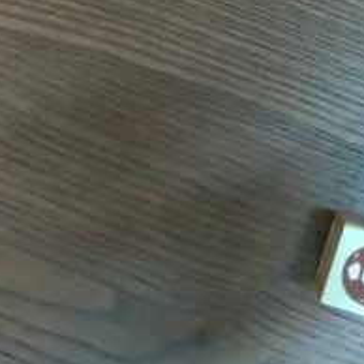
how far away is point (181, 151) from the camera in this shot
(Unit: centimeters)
24.3 centimetres

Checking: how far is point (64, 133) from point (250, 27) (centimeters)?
8.5 centimetres

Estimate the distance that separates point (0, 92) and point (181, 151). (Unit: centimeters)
7.5 centimetres

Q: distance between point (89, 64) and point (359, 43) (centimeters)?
10.7 centimetres

